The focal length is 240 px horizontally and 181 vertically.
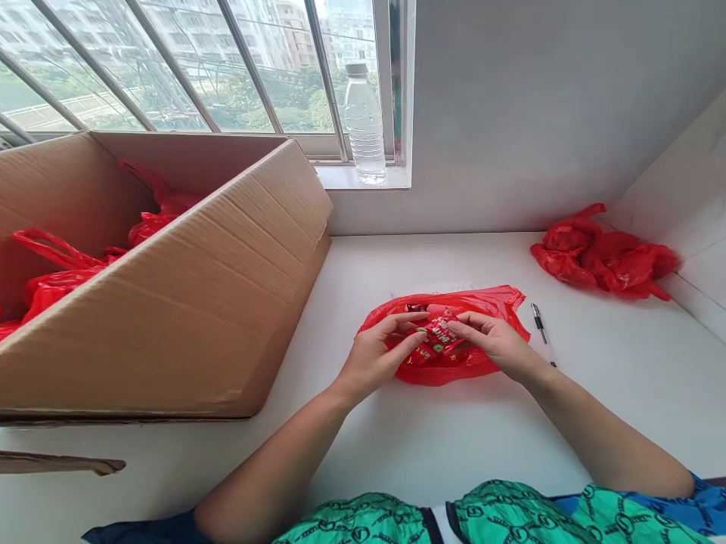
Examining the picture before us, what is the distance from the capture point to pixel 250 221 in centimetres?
29.0

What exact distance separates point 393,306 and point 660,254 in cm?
56.4

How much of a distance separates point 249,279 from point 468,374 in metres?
0.305

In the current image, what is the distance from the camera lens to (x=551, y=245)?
18.09 inches

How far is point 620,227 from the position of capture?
1.526ft

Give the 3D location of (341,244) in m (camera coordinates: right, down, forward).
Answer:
(-0.050, -0.089, 0.617)

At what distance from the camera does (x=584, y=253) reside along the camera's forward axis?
457 mm

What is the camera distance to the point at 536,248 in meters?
0.488

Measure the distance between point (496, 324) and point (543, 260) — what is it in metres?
0.302

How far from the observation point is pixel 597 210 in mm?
478

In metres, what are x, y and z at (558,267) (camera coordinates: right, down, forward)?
(0.392, -0.012, 0.411)

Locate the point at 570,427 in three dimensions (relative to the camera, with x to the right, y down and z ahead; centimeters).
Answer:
(22.3, 22.6, 21.8)

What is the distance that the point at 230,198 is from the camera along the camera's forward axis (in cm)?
27.3

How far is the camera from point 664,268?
37.3 cm

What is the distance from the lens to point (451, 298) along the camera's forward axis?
14.32 inches

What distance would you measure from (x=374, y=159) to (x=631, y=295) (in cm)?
62.6
